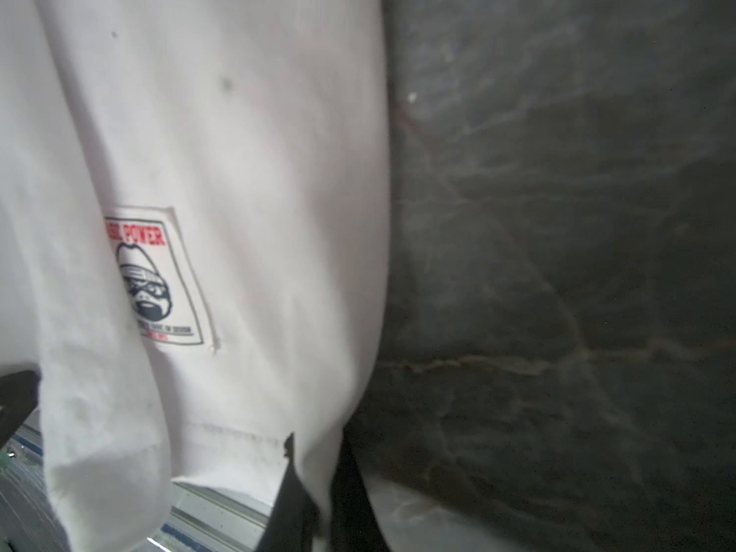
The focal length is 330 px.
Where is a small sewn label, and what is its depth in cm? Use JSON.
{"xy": [143, 230], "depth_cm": 7.6}
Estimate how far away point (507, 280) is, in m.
0.06
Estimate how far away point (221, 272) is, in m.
0.07
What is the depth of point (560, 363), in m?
0.06
